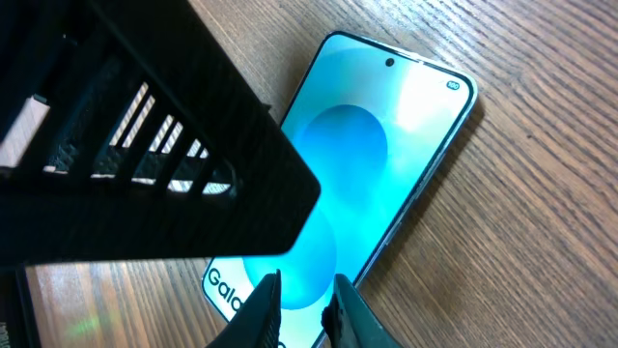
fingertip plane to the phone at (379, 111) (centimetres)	5.0
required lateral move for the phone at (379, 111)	right
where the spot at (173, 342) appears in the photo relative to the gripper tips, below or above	below
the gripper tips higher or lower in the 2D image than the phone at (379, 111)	lower
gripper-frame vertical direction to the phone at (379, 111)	up
